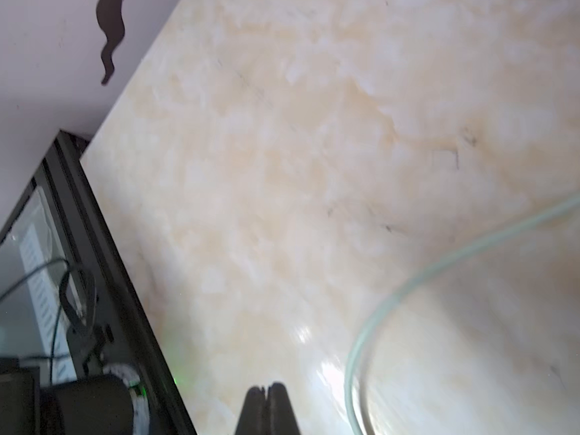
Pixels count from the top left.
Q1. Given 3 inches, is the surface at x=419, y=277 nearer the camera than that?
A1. No

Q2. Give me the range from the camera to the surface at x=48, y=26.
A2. About 32 centimeters.

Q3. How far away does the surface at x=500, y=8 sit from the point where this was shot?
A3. It's about 18 centimeters away.

